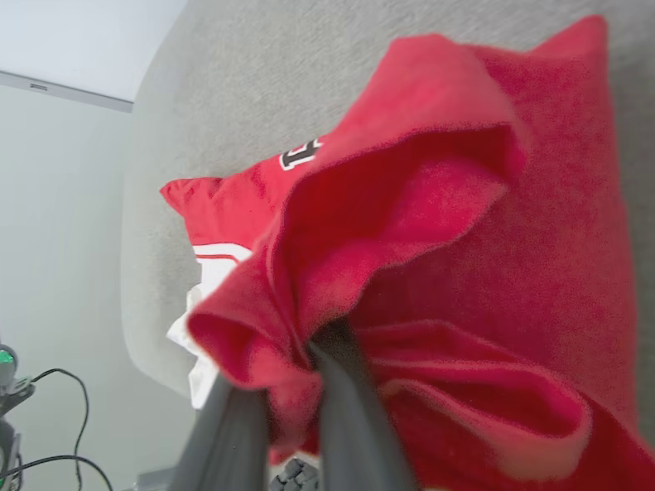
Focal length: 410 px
How far back from the lens is the surface at <643, 92> in inches? Leave out the unit. Answer: 5
In this picture, how far from the camera is the surface at <377, 33> in inches? Leave out the unit. Answer: 9
How much distance separates the camera from the surface at <342, 61> in inches? Leave out the unit. Answer: 9
How far is the surface at <60, 221> from where the picture was taken in inches? Leave out the unit. Answer: 36
Now find how far the surface at <342, 61> is from the surface at <135, 7>. Use inches. Leave out the unit. Answer: 28
What distance is the surface at <532, 7> from the camera at in inches? Leave out the unit. Answer: 6
